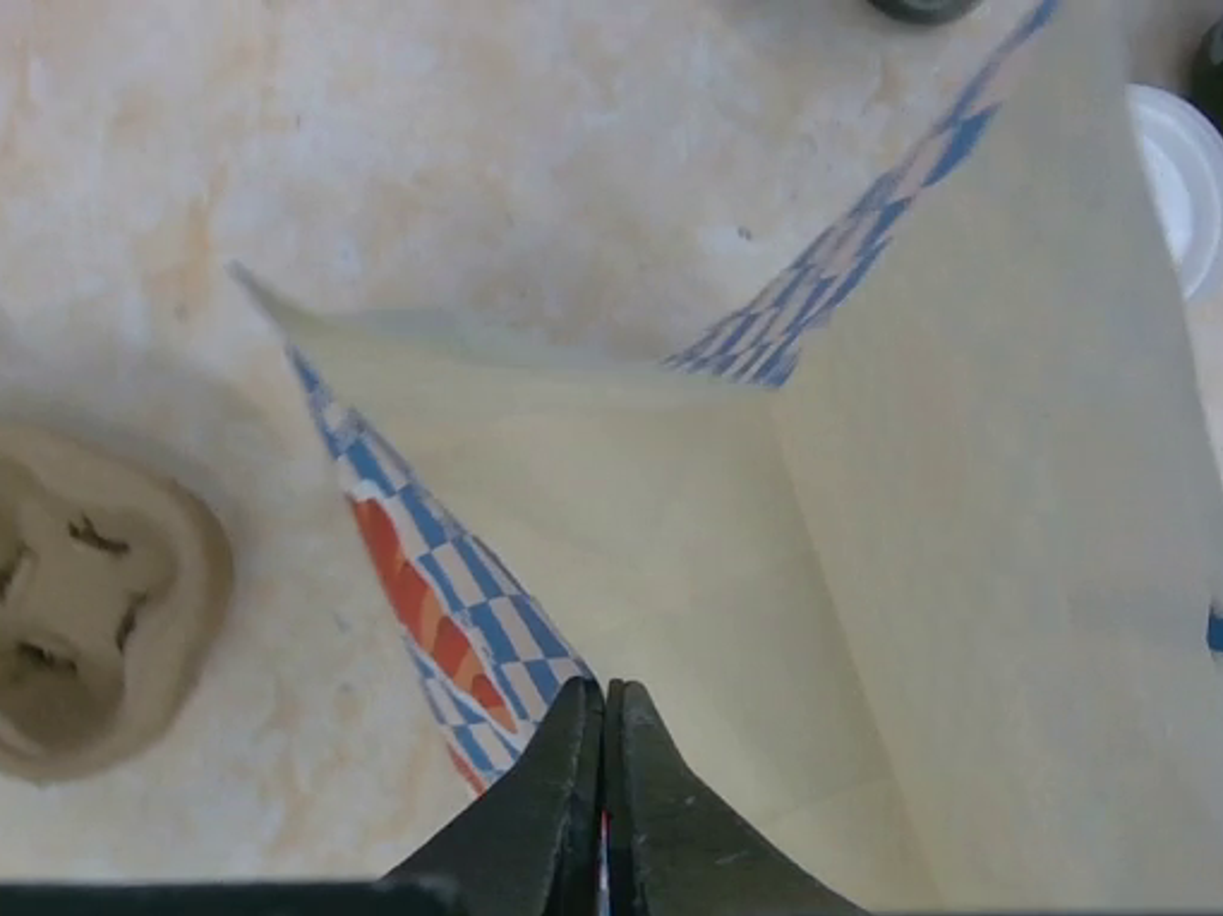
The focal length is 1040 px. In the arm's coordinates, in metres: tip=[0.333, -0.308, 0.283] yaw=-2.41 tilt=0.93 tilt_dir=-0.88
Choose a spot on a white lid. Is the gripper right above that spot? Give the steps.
White lid: at (1183, 154)
Spot straight below the gripper: (560, 665)
Offset right in the image ≈ 0.234 m
Offset up in the image ≈ 0.197 m
Image right, in the arm's axes = (cos(yaw), sin(yaw)) = (cos(-2.41), sin(-2.41)) = (-0.744, -0.668)
Image up, in the arm's axes = (-sin(yaw), cos(yaw)) = (0.668, -0.744)
Move = offset right · image right + offset up · image up = 0.234 · (-0.744, -0.668) + 0.197 · (0.668, -0.744) = (-0.042, -0.303) m
New position = tip + move = (0.333, -0.308) + (-0.042, -0.303) = (0.291, -0.611) m
Distance to move = √((-0.042)² + (-0.303)²) = 0.306 m
Lined up (within 0.02 m)? 0.306 ≥ 0.02, so no
